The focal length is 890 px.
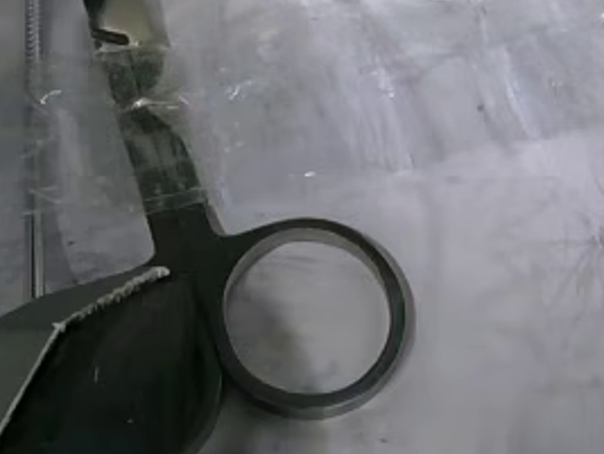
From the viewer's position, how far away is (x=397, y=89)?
130mm

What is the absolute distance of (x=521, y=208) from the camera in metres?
0.112

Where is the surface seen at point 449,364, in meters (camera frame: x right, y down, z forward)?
(0.017, 0.016, 0.099)

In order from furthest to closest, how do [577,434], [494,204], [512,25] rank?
[512,25]
[494,204]
[577,434]

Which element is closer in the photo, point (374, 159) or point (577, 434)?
point (577, 434)

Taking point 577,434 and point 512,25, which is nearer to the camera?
point 577,434

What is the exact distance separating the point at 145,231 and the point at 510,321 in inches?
1.86

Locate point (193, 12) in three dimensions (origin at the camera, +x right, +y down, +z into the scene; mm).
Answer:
(-17, -35, 146)

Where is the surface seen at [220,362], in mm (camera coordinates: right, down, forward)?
(-9, 15, 102)

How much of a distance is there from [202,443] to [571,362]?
0.136ft

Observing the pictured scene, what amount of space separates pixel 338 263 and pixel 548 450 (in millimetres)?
34

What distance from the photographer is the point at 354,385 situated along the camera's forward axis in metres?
0.098

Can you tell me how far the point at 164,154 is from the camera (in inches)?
4.92

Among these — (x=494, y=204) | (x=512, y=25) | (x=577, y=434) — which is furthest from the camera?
(x=512, y=25)

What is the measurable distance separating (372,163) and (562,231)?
0.027 m

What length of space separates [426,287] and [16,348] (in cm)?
5.0

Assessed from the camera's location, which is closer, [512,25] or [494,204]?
[494,204]

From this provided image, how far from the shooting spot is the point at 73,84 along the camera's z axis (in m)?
0.136

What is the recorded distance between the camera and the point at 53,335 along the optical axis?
0.245 feet

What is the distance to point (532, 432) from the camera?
0.303 feet

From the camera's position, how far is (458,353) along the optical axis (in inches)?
3.93

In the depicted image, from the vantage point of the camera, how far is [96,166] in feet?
0.409
